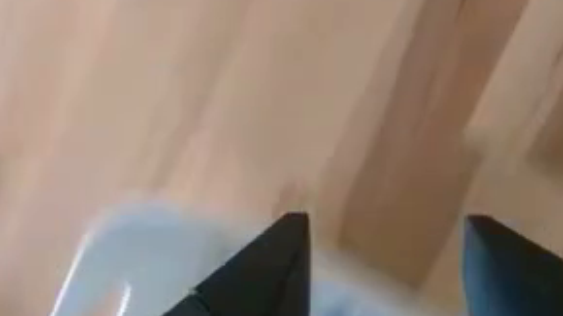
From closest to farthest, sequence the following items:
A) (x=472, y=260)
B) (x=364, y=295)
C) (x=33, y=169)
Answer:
(x=472, y=260)
(x=364, y=295)
(x=33, y=169)

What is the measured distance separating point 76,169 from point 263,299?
0.26 m

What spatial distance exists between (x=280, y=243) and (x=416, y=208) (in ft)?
0.51

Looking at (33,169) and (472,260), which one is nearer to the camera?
(472,260)

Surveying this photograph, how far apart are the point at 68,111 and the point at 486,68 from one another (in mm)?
199

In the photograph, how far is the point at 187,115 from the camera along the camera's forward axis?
28.5cm

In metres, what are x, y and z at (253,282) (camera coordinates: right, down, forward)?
(-0.003, 0.015, 0.078)

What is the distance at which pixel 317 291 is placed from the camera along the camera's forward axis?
0.827ft

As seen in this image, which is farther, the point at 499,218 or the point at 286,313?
the point at 499,218

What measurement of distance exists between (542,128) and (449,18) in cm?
5.5

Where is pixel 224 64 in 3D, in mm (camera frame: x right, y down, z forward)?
(-24, -41, 278)

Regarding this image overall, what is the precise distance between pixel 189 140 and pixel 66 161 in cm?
7.0

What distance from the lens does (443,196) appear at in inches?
9.17

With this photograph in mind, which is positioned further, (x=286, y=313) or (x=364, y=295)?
(x=364, y=295)

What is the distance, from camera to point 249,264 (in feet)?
0.28

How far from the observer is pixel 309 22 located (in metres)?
0.26

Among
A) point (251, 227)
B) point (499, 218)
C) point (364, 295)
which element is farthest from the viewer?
point (251, 227)

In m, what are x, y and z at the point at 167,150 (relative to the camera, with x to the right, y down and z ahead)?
(-0.050, -0.004, 0.288)

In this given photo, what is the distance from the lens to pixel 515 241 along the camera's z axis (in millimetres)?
93

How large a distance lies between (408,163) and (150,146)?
121 millimetres

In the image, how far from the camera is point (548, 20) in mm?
219

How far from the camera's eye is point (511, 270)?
82 millimetres

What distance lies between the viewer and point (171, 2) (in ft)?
0.96
